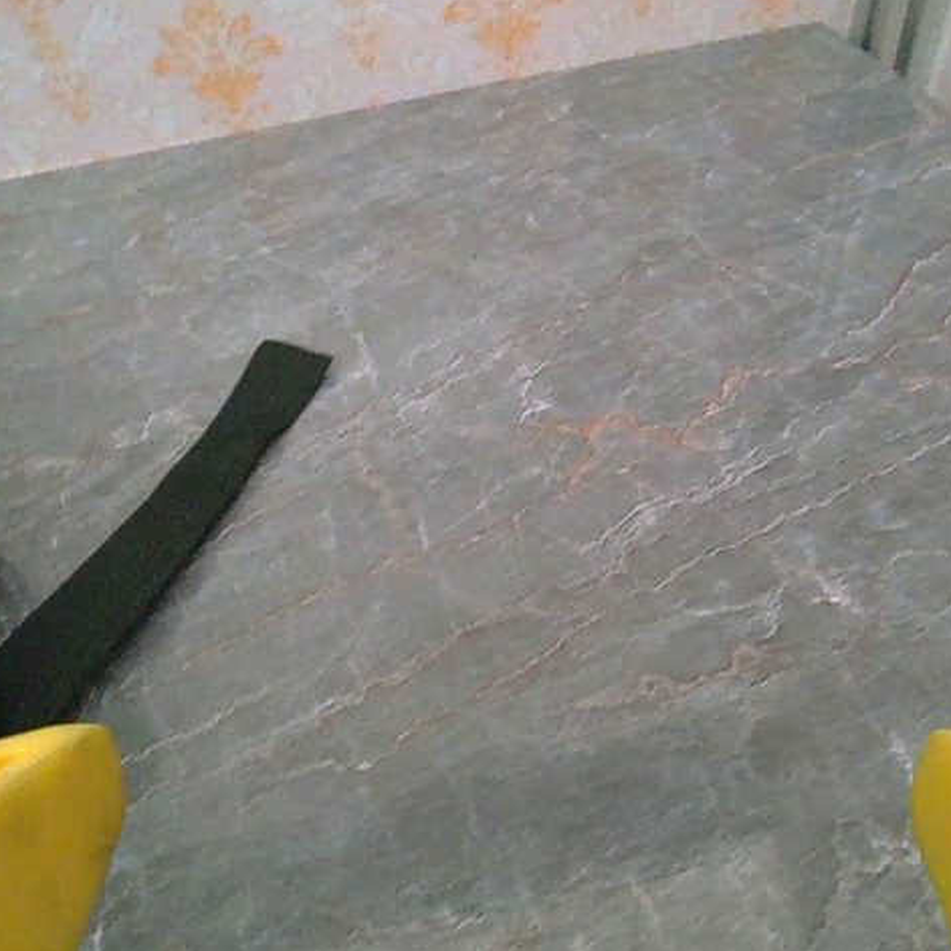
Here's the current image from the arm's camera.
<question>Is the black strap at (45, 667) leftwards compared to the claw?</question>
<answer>Yep.</answer>
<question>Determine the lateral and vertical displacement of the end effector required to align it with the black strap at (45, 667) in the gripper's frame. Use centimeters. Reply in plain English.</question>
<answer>The in-plane displacement from the gripper axis to the black strap at (45, 667) amounts to 11.5 centimeters to the left and 5.4 centimeters down.</answer>
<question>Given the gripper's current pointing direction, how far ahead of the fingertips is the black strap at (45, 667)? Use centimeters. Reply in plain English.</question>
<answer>Only counting the approach direction, the black strap at (45, 667) is forward of the fingertip plane by 8.2 centimeters.</answer>
